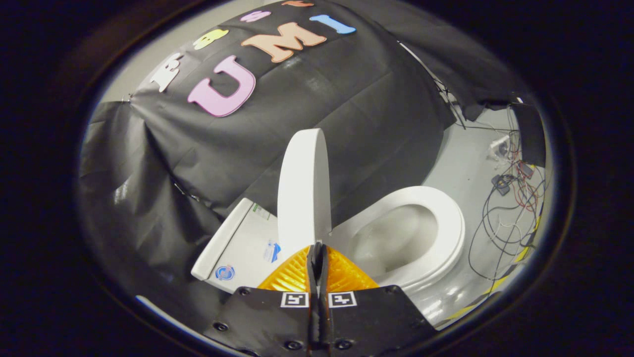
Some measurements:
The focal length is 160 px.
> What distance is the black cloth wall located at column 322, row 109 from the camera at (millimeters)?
579 mm
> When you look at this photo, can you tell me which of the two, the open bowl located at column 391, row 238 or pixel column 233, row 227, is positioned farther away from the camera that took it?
The open bowl located at column 391, row 238
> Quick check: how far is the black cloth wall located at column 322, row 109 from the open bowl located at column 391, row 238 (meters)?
0.578 m
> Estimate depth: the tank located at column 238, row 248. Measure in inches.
12.2 in
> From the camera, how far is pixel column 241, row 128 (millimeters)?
557 mm
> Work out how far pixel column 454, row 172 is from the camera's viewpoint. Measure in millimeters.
636 mm
